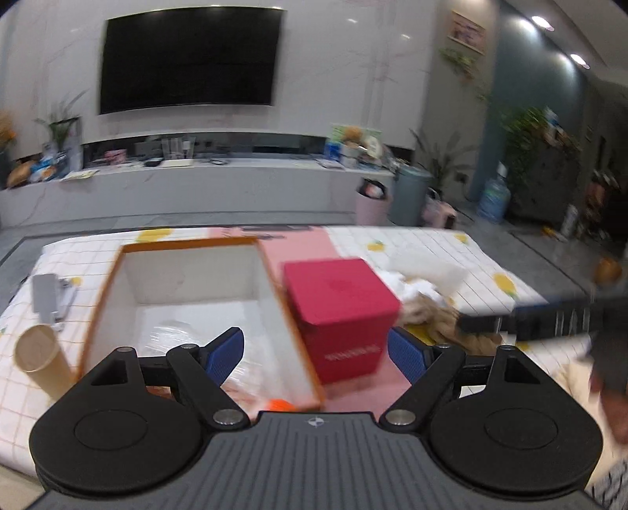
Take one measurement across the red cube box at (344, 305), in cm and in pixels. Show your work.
Actual span ≈ 15.4 cm
Endpoints: (334, 258), (360, 376)
Span in pixels = √((360 - 334)² + (376 - 258)²) = 121 px
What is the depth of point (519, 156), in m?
2.122
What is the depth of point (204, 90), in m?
1.457
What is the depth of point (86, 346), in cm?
20.8
